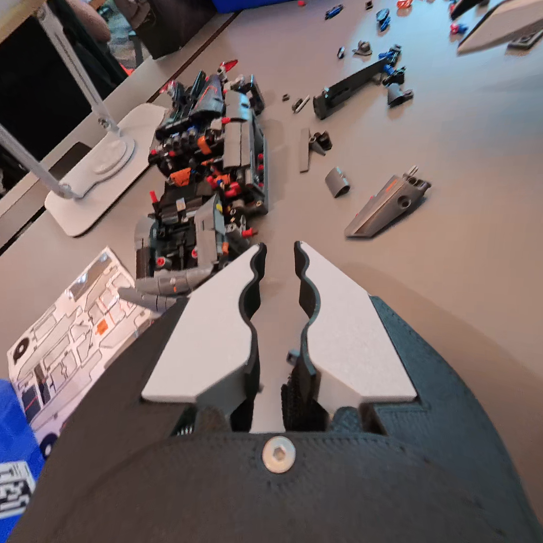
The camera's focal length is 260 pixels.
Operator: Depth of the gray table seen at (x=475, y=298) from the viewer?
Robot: Looks like 146 mm.
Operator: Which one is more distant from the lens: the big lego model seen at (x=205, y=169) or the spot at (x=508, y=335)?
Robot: The big lego model seen at (x=205, y=169), it's more distant.
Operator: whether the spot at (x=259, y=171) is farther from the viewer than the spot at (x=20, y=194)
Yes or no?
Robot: no
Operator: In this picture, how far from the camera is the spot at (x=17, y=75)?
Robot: Estimated at 779 mm.
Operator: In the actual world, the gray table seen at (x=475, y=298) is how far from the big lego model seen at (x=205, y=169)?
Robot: Looks like 221 mm.
